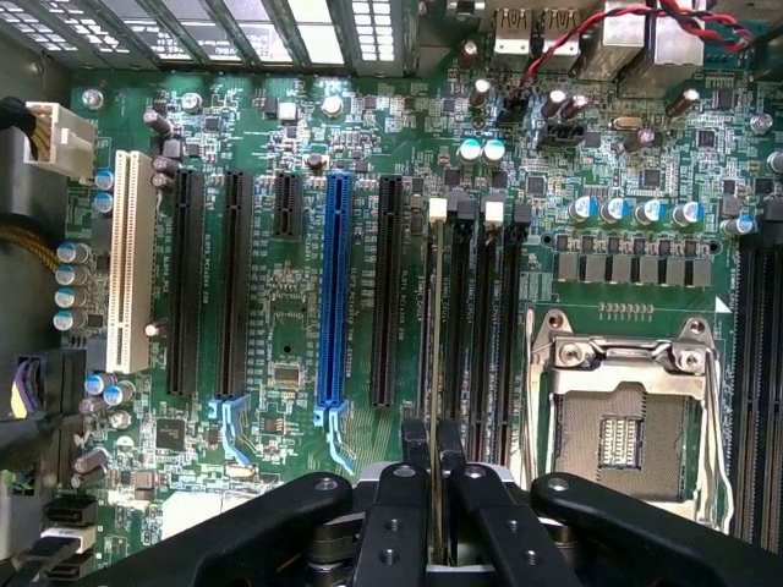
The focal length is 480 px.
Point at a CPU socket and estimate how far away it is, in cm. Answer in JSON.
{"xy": [618, 422], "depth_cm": 18.8}
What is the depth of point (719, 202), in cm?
18.8
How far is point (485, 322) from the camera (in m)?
0.189
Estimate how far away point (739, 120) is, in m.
0.189
